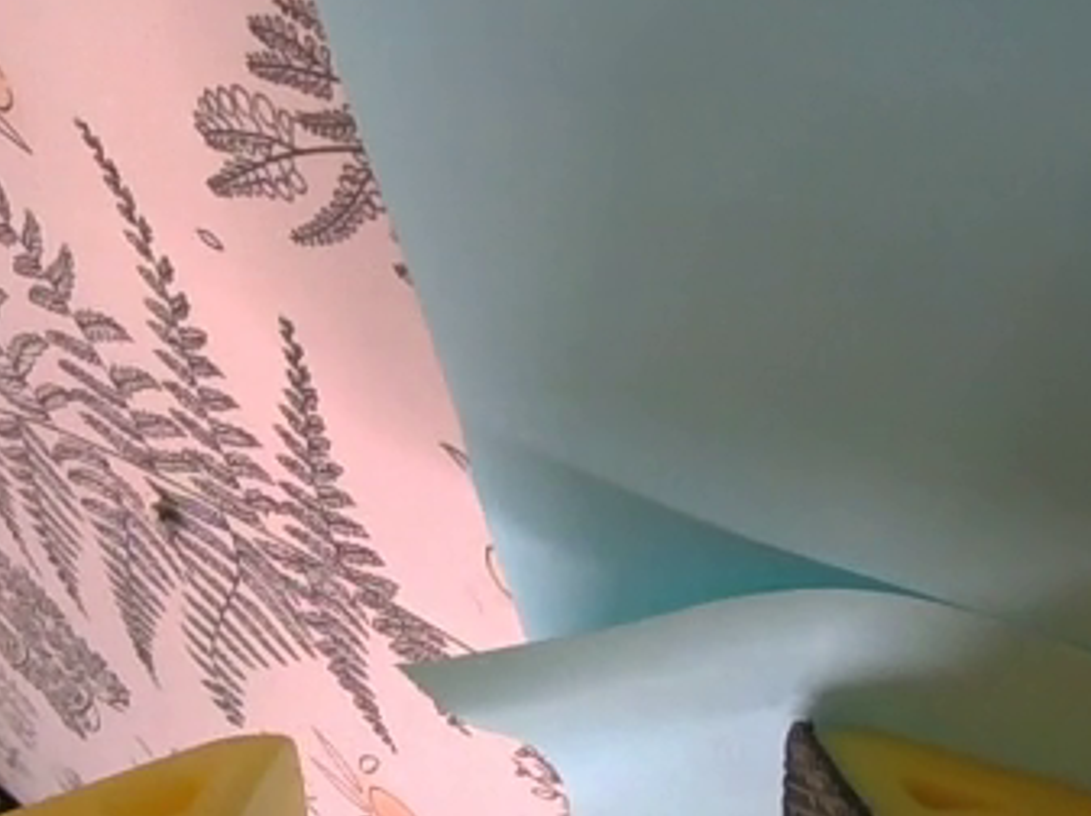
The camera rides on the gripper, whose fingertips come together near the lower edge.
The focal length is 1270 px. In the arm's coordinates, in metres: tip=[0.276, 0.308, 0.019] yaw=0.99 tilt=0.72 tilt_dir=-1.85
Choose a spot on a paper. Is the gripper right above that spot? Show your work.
Paper: pixel (662, 717)
Spot straight below the gripper: (594, 750)
Gap right in the picture ≈ 0.005 m
Gap up in the picture ≈ 0.006 m
Picture right, in the arm's axes = (cos(yaw), sin(yaw)) = (cos(0.99), sin(0.99)) = (0.549, 0.836)
Picture up, in the arm's axes = (-sin(yaw), cos(yaw)) = (-0.836, 0.549)
Move = gap right · picture right + gap up · picture up = 0.005 · (0.549, 0.836) + 0.006 · (-0.836, 0.549) = (-0.002, 0.007) m
Target = tip + move = (0.276, 0.308) + (-0.002, 0.007) = (0.274, 0.315) m
Distance to move = √((-0.002)² + 0.007²) = 0.007 m
Lined up (within 0.02 m)? 0.007 < 0.02, so yes
